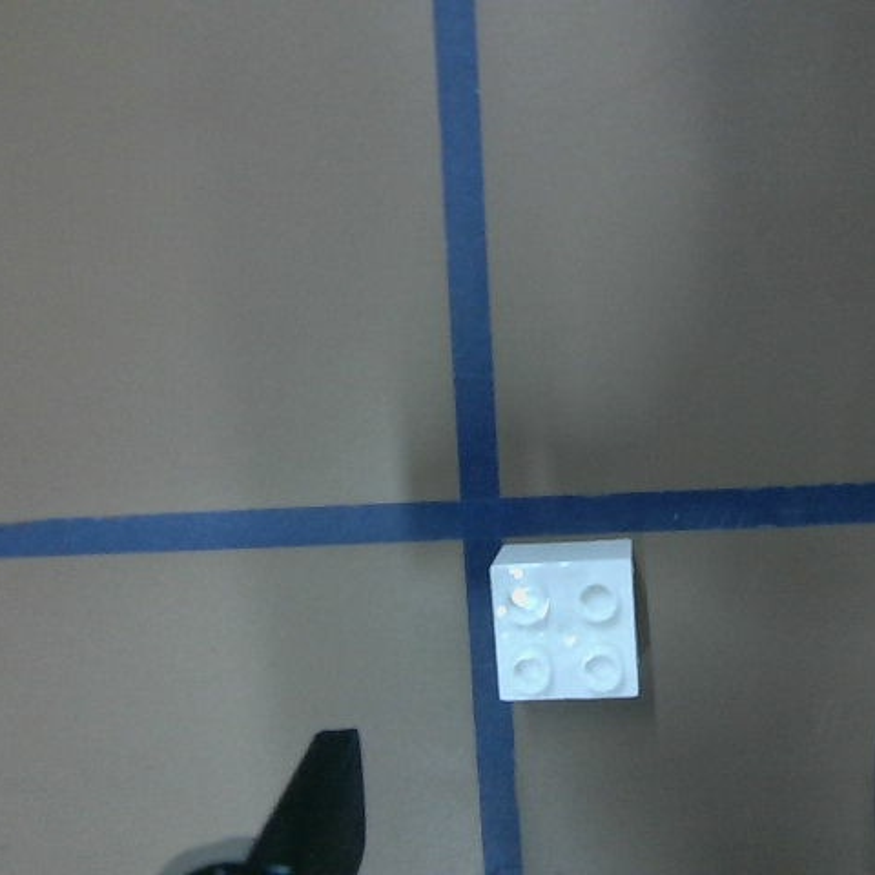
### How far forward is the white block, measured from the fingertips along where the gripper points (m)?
0.027m

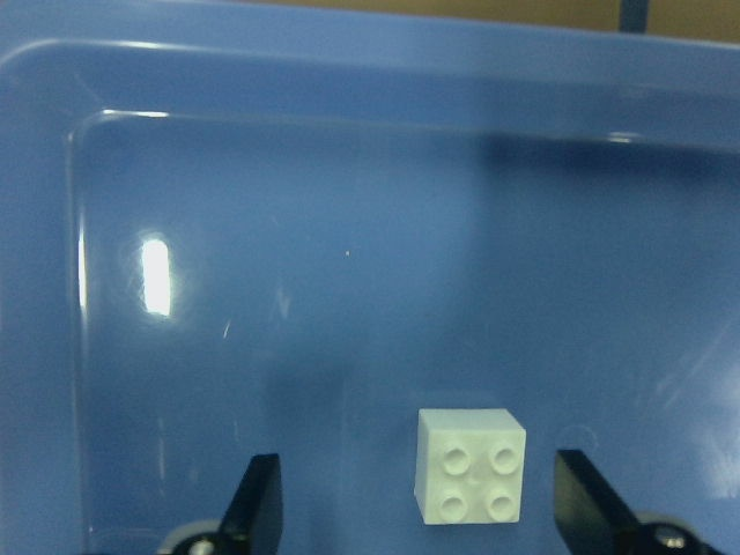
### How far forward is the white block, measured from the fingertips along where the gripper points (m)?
0.015m

